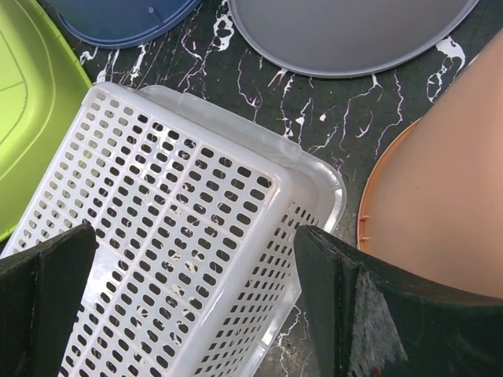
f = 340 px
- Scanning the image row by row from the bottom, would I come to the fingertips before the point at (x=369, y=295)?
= no
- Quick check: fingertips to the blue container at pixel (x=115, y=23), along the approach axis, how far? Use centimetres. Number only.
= 31.3
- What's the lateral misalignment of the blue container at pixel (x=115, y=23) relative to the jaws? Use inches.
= left by 3.8
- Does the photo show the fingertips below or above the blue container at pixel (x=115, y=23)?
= below
